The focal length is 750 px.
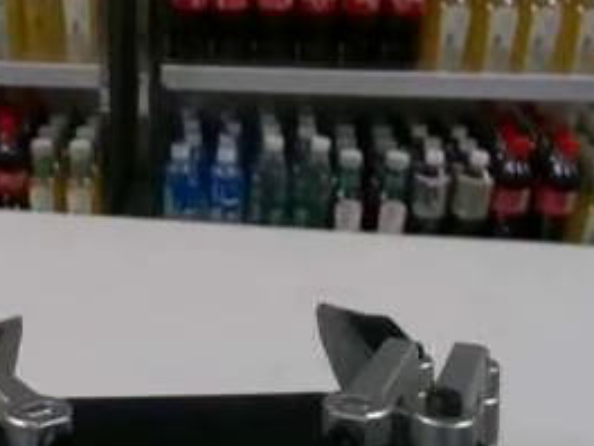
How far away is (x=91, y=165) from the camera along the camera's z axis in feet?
4.361

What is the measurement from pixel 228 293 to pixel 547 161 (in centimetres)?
100.8

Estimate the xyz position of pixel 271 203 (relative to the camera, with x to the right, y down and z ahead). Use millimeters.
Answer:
(-51, -36, 1364)

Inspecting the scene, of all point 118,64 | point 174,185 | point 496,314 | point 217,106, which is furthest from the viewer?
point 217,106

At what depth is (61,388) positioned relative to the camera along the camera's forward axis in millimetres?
397

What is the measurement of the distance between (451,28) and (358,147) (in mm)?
289

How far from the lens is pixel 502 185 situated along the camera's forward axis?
4.511 feet

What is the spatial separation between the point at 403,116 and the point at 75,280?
3.778ft

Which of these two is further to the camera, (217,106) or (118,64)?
(217,106)

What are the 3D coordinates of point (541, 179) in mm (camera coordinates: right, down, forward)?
(410, -79, 1381)

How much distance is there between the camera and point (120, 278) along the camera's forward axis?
19.67 inches

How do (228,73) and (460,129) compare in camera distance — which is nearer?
(228,73)

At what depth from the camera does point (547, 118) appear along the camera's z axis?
4.876 ft

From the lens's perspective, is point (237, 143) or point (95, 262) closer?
point (95, 262)

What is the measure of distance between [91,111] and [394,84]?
0.610 metres

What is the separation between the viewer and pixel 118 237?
54.6 cm

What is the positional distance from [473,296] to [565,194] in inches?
36.31

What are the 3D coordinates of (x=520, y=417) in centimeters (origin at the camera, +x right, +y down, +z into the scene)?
(11.3, 10.1, 42.6)

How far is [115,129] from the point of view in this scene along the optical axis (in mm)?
1195

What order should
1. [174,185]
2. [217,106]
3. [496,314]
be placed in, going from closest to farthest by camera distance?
[496,314], [174,185], [217,106]

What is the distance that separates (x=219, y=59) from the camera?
1267 millimetres

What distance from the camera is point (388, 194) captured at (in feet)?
4.493

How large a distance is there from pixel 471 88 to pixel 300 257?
2.714 feet
